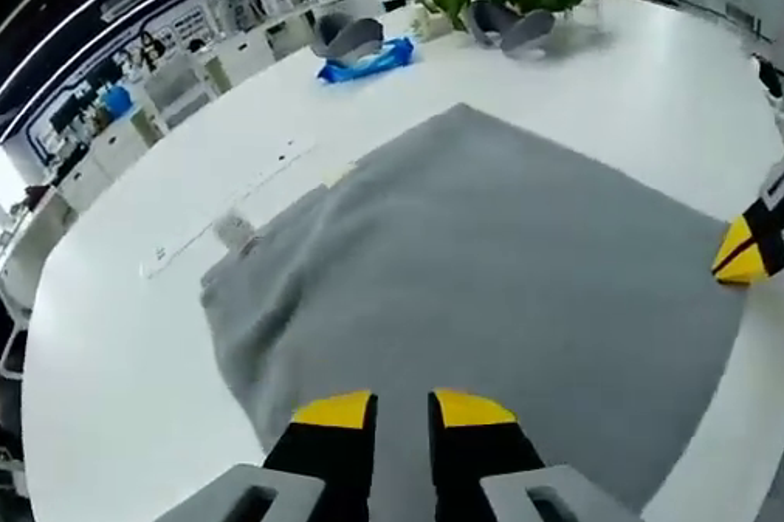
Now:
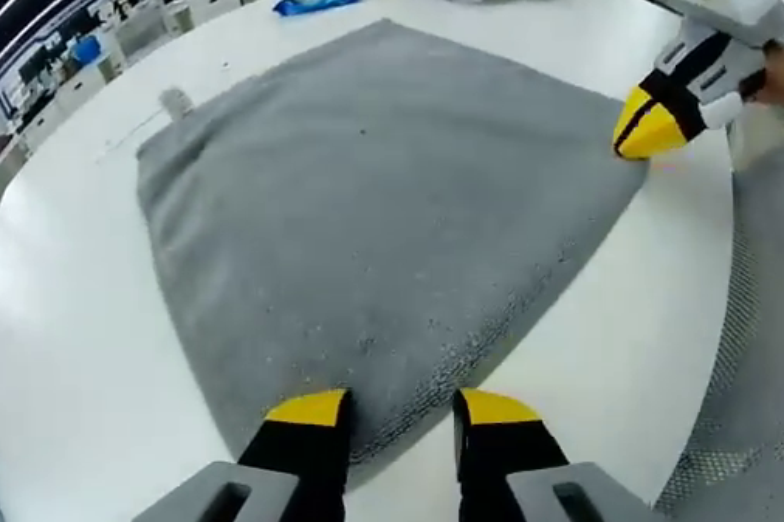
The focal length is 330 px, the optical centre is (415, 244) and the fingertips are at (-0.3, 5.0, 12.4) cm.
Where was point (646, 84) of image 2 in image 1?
[749, 215]
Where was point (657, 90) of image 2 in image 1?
[758, 223]
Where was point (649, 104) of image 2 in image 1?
[749, 242]
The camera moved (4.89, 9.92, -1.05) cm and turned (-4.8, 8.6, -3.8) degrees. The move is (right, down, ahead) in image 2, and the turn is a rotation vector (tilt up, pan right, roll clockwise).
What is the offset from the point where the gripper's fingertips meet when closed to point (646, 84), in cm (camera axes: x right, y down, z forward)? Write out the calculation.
In image 1: (749, 215)
Lens distortion: too large to triangulate
Estimated depth ≈ 16.9 cm
Right of the camera ≈ 16.4 cm
Down from the camera ≈ -11.3 cm
Offset = (right, down, depth) - fingertips = (16.4, -11.3, 16.9) - (-0.3, 5.0, 12.4) = (16.7, -16.3, 4.5) cm
Between the fingers? no
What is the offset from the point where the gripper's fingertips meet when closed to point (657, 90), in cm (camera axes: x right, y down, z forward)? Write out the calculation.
In image 1: (758, 223)
Lens distortion: too large to triangulate
Estimated depth ≈ 16.0 cm
Right of the camera ≈ 16.6 cm
Down from the camera ≈ -10.5 cm
Offset = (right, down, depth) - fingertips = (16.6, -10.5, 16.0) - (-0.3, 5.0, 12.4) = (16.9, -15.5, 3.6) cm
Between the fingers? no
